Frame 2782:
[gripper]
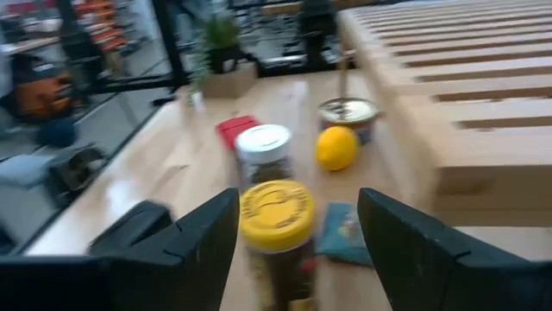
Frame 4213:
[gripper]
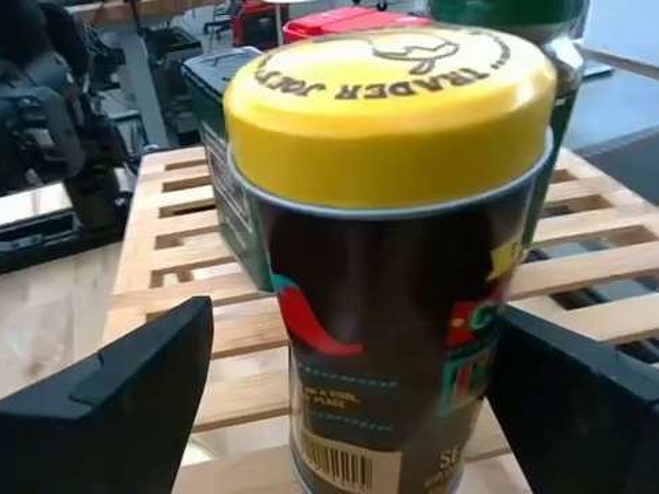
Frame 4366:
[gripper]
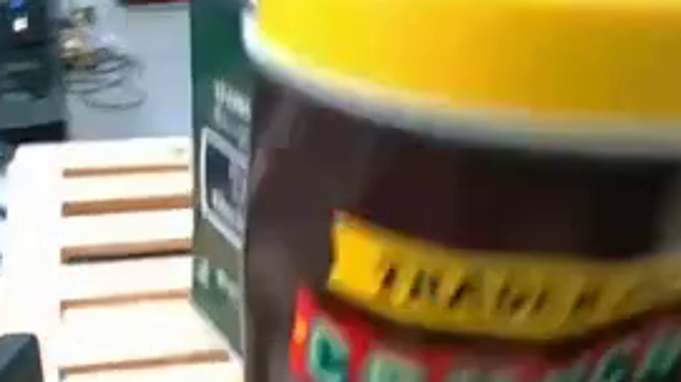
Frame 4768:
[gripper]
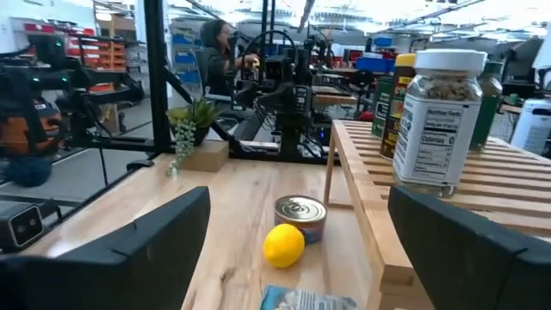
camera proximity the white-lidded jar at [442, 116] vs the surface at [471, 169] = The white-lidded jar at [442, 116]
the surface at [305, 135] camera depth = 31 in
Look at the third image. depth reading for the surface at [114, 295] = 8 in
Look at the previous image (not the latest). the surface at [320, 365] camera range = 3 in
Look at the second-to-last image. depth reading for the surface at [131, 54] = 124 in
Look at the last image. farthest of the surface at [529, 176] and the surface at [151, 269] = The surface at [529, 176]
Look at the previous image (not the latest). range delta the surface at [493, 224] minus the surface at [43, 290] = -5 in
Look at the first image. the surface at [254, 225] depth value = 6 in
